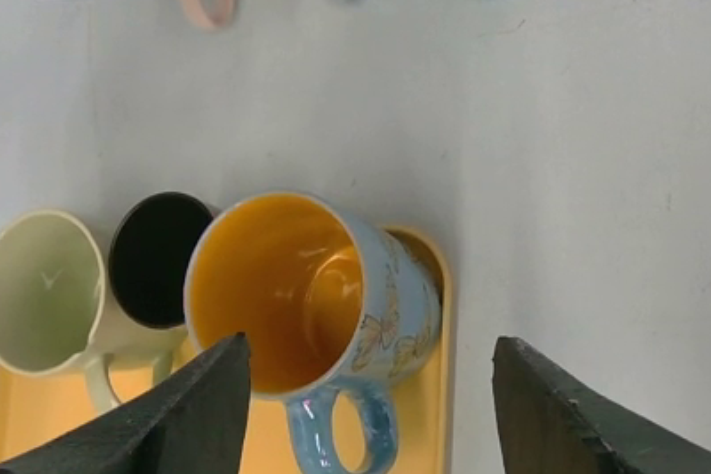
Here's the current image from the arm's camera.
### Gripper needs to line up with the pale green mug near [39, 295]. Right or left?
left

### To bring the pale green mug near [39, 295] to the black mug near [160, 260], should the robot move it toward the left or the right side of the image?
right

